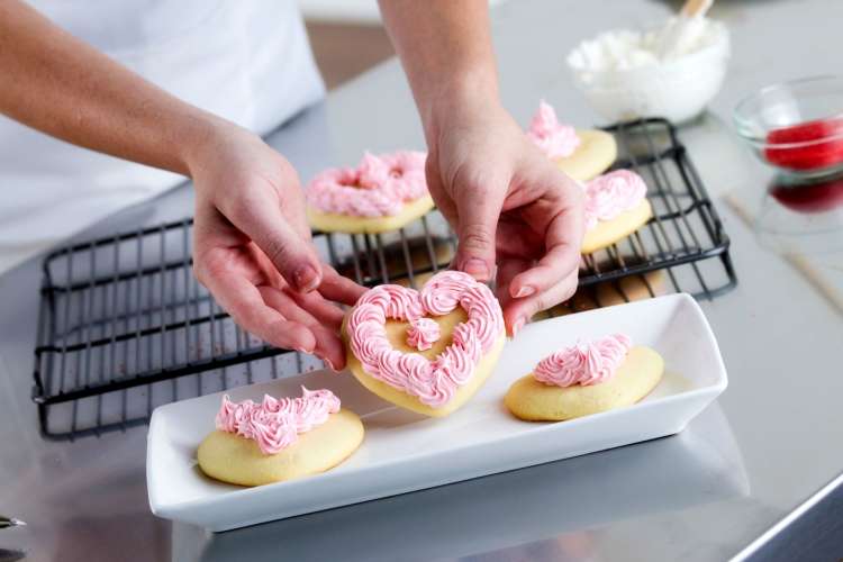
How far away does the heart-shaped cookie at (x=424, y=345) sit from the point where this was shot?
[A] 92.3 centimetres
[B] 50.6 centimetres
[C] 27.8 centimetres

A

What would the black wire cooling rack measure tip to tip?
[A] 83.2 centimetres
[B] 43.6 centimetres
[C] 22.8 centimetres
[D] 12.0 centimetres

B

Let's figure out how wide the heart-shaped cookie at (x=424, y=345) is.
[A] 18.7 centimetres
[B] 12.6 centimetres
[C] 8.5 centimetres

C

how long is the white rectangular serving platter
[A] 61.4 centimetres
[B] 124.0 centimetres
[C] 250.3 centimetres
[D] 30.4 centimetres

D

What is the distance between the camera and the black wire cooling rack?
[A] 106.6 centimetres
[B] 58.7 centimetres

A

